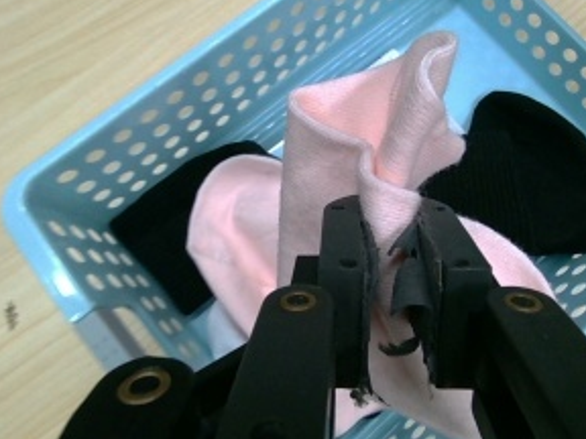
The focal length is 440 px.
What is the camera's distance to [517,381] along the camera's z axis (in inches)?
2.29

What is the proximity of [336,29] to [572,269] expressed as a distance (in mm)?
193

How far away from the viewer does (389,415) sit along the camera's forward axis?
0.242m

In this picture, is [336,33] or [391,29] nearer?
[336,33]

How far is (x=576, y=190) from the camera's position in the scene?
0.237 meters

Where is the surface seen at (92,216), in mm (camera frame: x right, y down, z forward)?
(-106, -2, 250)

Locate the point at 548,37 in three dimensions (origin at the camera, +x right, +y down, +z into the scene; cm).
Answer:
(15.4, -11.0, 24.7)

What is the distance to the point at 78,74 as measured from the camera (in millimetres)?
298

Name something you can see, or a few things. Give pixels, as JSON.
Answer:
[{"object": "pink sock", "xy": [363, 141]}]

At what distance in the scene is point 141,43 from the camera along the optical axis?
0.300 metres

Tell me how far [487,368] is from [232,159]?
188mm

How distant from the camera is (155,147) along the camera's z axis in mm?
239

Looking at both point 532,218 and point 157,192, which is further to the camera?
point 157,192

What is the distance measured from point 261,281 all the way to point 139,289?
0.061 meters

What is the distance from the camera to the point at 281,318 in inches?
2.71

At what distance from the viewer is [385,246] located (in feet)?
0.320

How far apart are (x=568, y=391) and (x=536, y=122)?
24.2 cm
